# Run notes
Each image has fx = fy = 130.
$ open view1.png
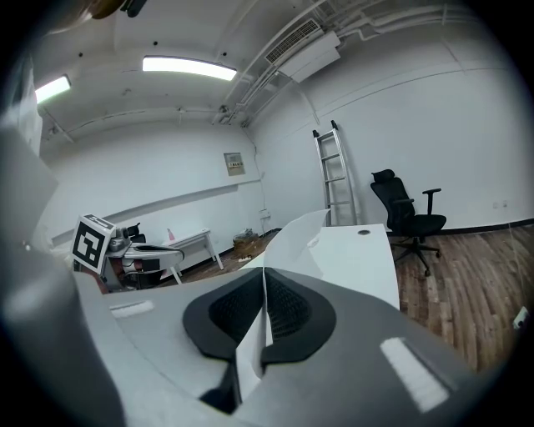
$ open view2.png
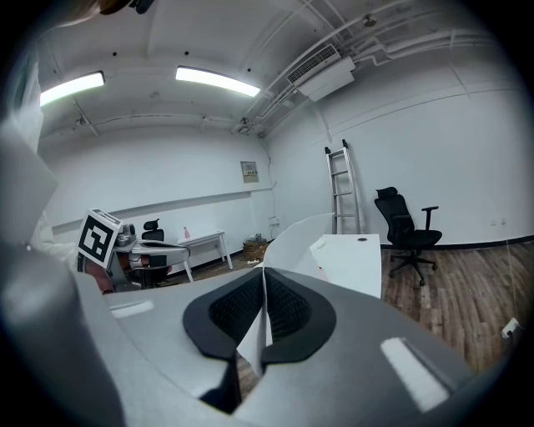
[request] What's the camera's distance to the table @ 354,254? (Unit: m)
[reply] 0.52 meters
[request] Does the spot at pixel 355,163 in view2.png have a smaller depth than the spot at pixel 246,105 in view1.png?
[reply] Yes
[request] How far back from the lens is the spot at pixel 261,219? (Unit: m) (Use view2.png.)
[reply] 2.91 meters
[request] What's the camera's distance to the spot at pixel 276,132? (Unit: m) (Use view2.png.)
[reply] 2.65 meters
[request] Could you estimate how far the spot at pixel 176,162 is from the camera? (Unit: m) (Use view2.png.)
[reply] 1.83 meters
